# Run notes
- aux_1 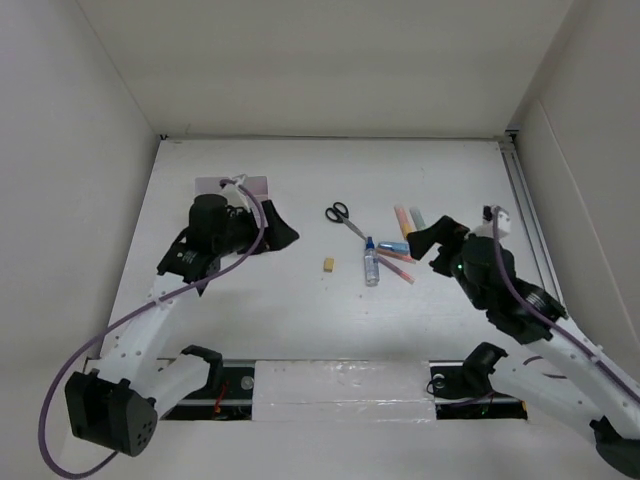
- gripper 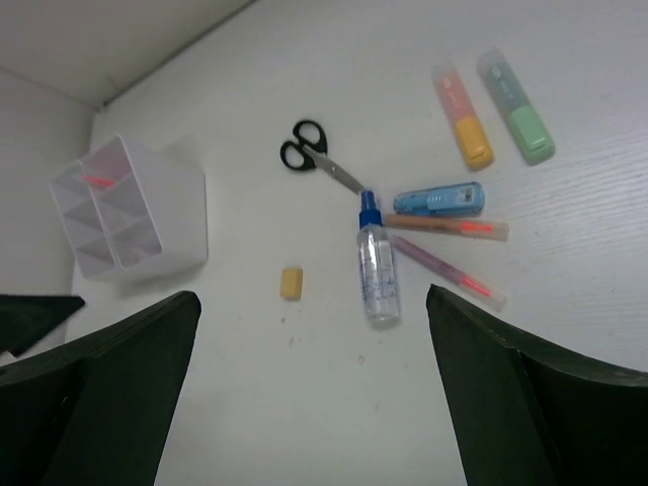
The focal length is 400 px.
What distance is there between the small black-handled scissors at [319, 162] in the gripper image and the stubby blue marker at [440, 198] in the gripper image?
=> 0.160 m
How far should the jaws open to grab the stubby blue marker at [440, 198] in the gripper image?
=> 0.027 m
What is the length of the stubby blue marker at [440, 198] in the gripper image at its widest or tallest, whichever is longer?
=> 0.085 m
